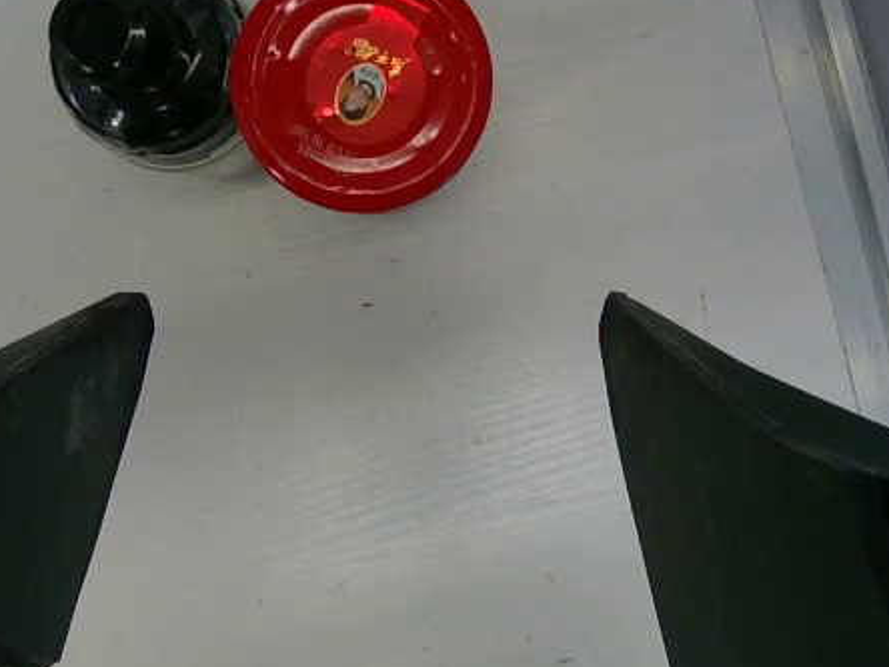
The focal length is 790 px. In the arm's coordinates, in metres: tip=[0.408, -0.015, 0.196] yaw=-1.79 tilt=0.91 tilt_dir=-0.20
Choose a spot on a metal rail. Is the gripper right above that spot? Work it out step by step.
Metal rail: pixel (819, 97)
Going straight down, the gripper lands at: (399, 274)
Offset right in the image ≈ 0.186 m
Offset up in the image ≈ 0.080 m
Image right, in the arm's axes = (cos(yaw), sin(yaw)) = (cos(-1.79), sin(-1.79)) = (-0.217, -0.976)
Image up, in the arm's axes = (-sin(yaw), cos(yaw)) = (0.976, -0.217)
Move = offset right * image right + offset up * image up = 0.186 * (-0.217, -0.976) + 0.080 * (0.976, -0.217) = (0.038, -0.199) m
New position = tip + move = (0.408, -0.015) + (0.038, -0.199) = (0.446, -0.214) m
Distance to move = sqrt(0.038^2 + (-0.199)^2) = 0.203 m
Lined up (within 0.02 m)? 0.203 >= 0.02, so no
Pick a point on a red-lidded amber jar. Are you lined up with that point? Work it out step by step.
Red-lidded amber jar: pixel (363, 77)
Going straight down, the gripper lands at: (399, 274)
Offset right in the image ≈ -0.006 m
Offset up in the image ≈ 0.055 m
Image right, in the arm's axes = (cos(yaw), sin(yaw)) = (cos(-1.79), sin(-1.79)) = (-0.217, -0.976)
Image up, in the arm's axes = (-sin(yaw), cos(yaw)) = (0.976, -0.217)
Move = offset right * image right + offset up * image up = -0.006 * (-0.217, -0.976) + 0.055 * (0.976, -0.217) = (0.055, -0.006) m
New position = tip + move = (0.408, -0.015) + (0.055, -0.006) = (0.463, -0.021) m
Distance to move = sqrt(0.055^2 + (-0.006)^2) = 0.055 m
Lined up (within 0.02 m)? 0.055 >= 0.02, so no
